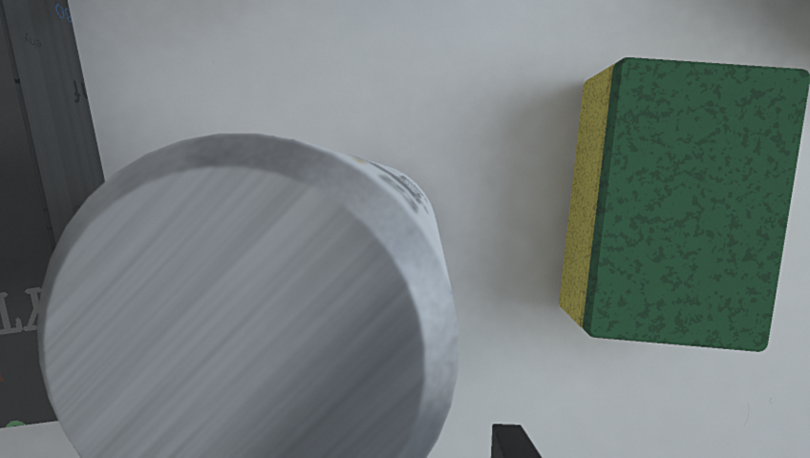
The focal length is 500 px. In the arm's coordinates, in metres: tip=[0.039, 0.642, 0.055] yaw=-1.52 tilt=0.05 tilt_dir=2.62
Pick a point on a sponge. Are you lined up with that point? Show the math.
Sponge: at (682, 201)
Spot straight below the gripper: (383, 372)
Error right in the picture: about 0.089 m
Error up in the picture: about 0.066 m
Picture right, in the arm's axes = (cos(yaw), sin(yaw)) = (cos(-1.52), sin(-1.52)) = (0.051, -0.999)
Picture up, in the arm's axes = (-sin(yaw), cos(yaw)) = (0.999, 0.051)
Move = error right * picture right + error up * picture up = 0.089 * (0.051, -0.999) + 0.066 * (0.999, 0.051) = (0.070, -0.086) m
Target = tip + move = (0.039, 0.642) + (0.070, -0.086) = (0.109, 0.556) m
Length of the move = sqrt(0.070^2 + (-0.086)^2) = 0.111 m
Lined up (within 0.02 m)? 0.111 >= 0.02, so no
